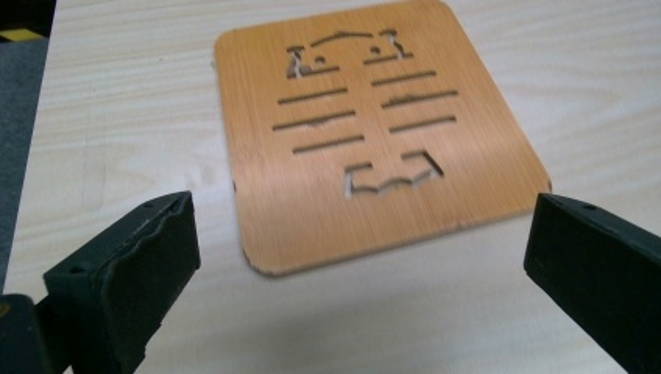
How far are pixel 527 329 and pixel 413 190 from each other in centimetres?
7.1

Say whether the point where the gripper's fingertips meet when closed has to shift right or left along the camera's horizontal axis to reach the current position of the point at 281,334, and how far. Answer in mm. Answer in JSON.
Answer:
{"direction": "left", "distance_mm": 29}

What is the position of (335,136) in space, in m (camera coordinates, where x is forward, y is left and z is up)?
(0.166, -0.003, 0.025)

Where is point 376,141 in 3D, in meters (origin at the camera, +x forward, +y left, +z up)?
(0.166, -0.022, 0.023)

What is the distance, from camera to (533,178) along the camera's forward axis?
158 mm

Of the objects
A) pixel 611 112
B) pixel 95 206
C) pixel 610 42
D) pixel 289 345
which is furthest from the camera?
pixel 610 42

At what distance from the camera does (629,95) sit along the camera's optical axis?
0.179 metres

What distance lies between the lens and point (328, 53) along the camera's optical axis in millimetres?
189

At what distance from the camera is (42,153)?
0.529ft

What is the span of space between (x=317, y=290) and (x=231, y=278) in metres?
0.036

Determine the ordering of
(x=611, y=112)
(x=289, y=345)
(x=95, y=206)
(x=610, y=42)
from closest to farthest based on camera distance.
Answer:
(x=289, y=345) → (x=95, y=206) → (x=611, y=112) → (x=610, y=42)

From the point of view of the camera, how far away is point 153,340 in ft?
0.421

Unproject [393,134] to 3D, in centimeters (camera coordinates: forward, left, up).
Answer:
(16.8, -3.1, 2.6)

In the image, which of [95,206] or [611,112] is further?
[611,112]

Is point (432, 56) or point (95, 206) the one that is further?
point (432, 56)

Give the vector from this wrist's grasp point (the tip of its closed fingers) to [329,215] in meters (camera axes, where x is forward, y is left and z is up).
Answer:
(0.037, 0.010, -0.005)

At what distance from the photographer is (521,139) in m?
0.167

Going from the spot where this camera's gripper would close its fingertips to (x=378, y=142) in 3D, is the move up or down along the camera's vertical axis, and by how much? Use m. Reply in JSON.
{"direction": "up", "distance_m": 0.029}

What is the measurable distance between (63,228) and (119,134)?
1.95 inches

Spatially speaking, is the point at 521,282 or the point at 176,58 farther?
the point at 176,58

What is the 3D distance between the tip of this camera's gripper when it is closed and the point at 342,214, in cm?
3.8

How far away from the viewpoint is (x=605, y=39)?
0.197 m

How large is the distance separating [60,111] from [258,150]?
0.348 ft

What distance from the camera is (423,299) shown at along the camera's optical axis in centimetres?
13.7

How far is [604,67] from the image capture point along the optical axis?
0.616 feet

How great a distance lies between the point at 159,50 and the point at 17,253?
0.397 feet

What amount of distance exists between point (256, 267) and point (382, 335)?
5.7 cm
